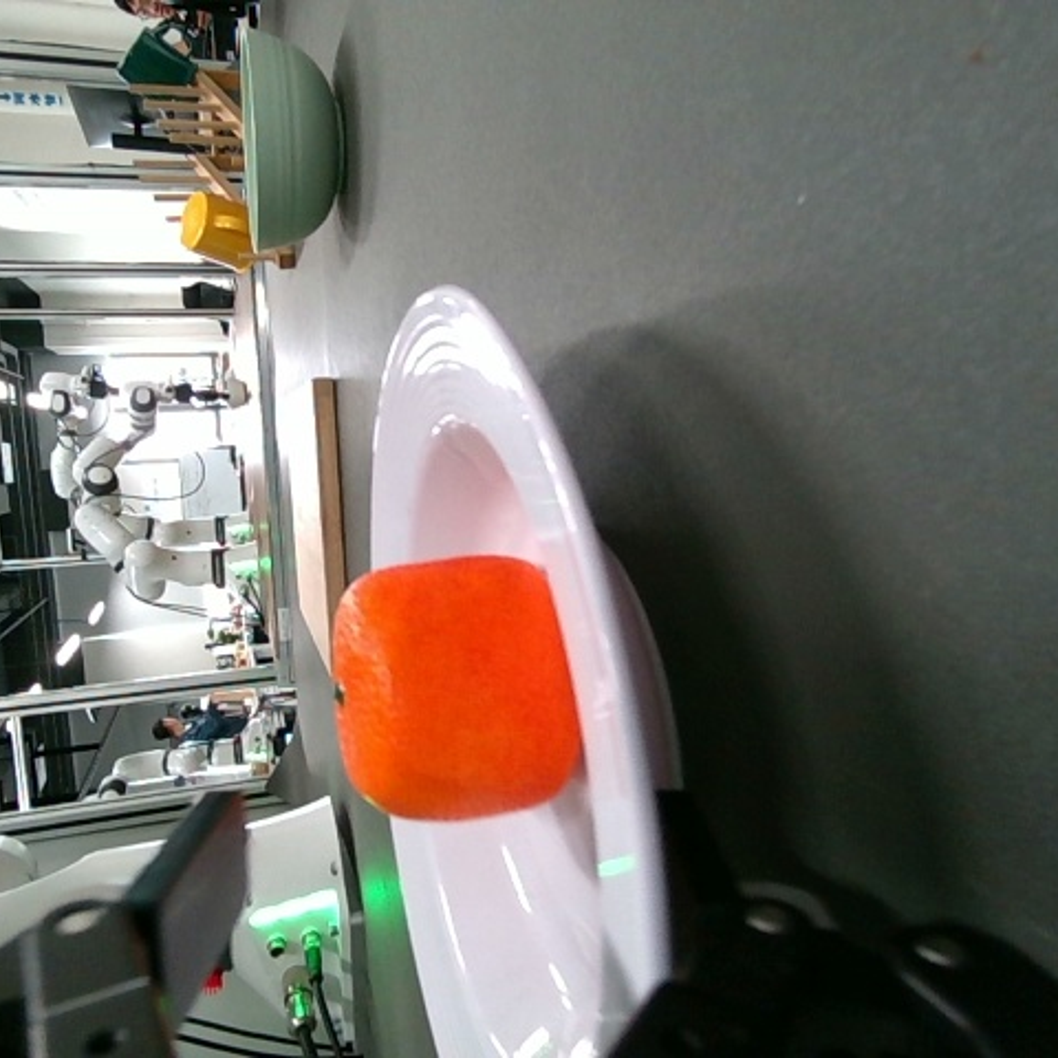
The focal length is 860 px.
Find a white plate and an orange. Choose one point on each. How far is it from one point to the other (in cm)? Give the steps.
White plate: pixel (538, 924), depth ≈ 21.8 cm
Orange: pixel (457, 699), depth ≈ 16.5 cm
Gap in the image plane ≈ 7.1 cm
Depth gap = 21.8 - 16.5 = 5.3 cm
Total distance = sqrt(gap in the image plane^2 + depth gap^2) = sqrt(7.1^2 + 5.3^2) = 8.9 cm
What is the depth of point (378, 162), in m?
0.429
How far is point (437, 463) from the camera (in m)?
0.233
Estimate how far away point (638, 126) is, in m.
0.170
